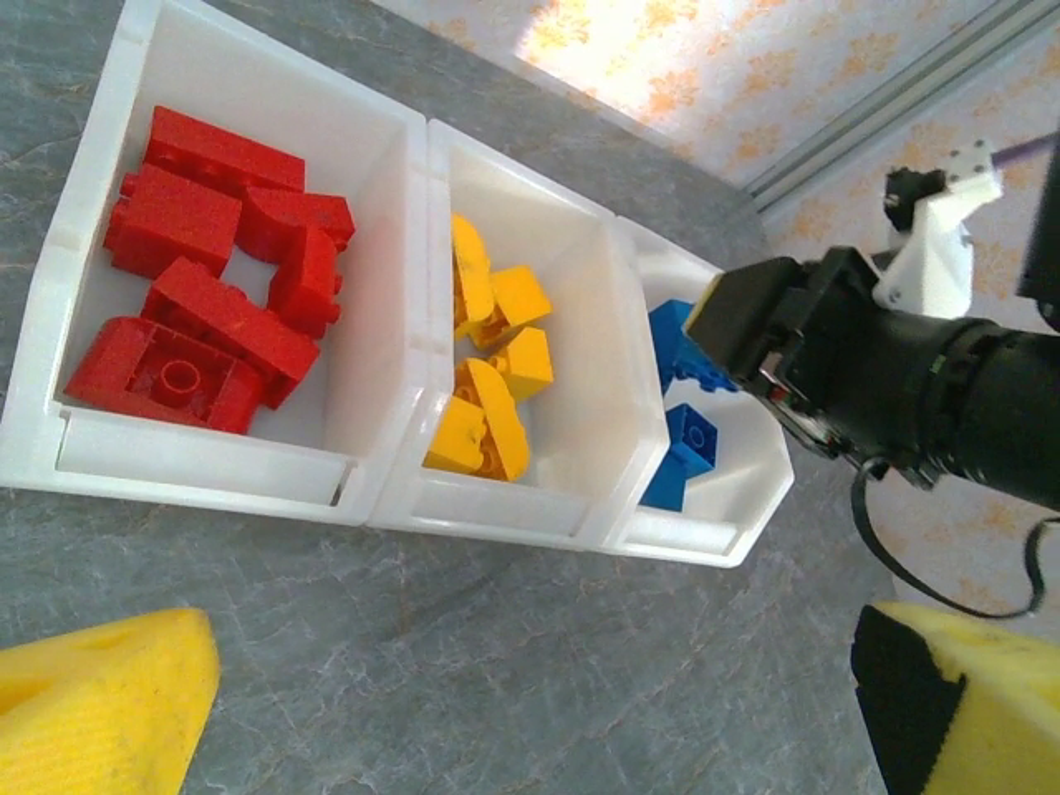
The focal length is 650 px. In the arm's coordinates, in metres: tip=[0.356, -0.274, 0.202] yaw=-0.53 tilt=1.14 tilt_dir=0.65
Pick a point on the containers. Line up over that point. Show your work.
Containers: at (216, 469)
Spot straight below the gripper: (184, 723)
Error right in the picture ≈ -0.018 m (measured in the arm's xy plane; from this camera angle, the point appears right of the landing spot)
Error up in the picture ≈ 0.075 m
Picture right, in the arm's axes = (cos(yaw), sin(yaw)) = (cos(-0.53), sin(-0.53)) = (0.863, -0.506)
Picture up, in the arm's axes = (-sin(yaw), cos(yaw)) = (0.506, 0.863)
Move = error right × picture right + error up × picture up = -0.018 × (0.863, -0.506) + 0.075 × (0.506, 0.863) = (0.022, 0.074) m
New position = tip + move = (0.356, -0.274) + (0.022, 0.074) = (0.378, -0.200) m
Distance to move = √(0.022² + 0.074²) = 0.077 m
Lined up before the move (within 0.02 m)? 0.077 ≥ 0.02, so no
